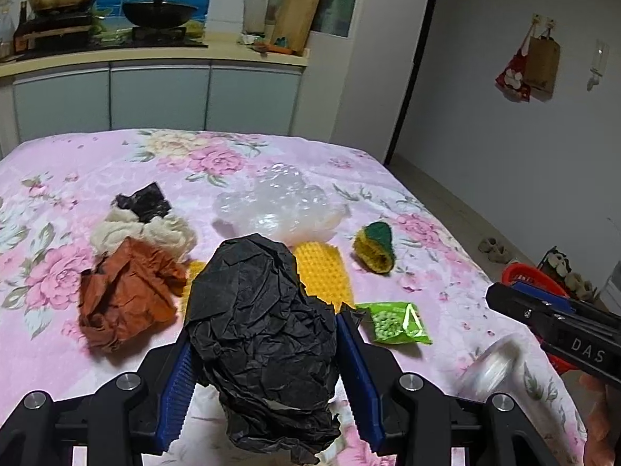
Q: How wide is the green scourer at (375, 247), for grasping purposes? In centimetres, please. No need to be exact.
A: 4 centimetres.
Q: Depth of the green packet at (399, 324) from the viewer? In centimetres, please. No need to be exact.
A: 24 centimetres.
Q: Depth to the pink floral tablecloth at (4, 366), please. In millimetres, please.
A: 163 millimetres.
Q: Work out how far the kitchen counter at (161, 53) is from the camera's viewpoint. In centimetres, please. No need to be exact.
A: 94 centimetres.
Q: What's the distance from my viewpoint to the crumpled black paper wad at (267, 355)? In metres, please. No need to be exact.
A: 0.09 metres.
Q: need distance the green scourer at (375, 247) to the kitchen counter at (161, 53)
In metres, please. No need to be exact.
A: 1.02 metres.
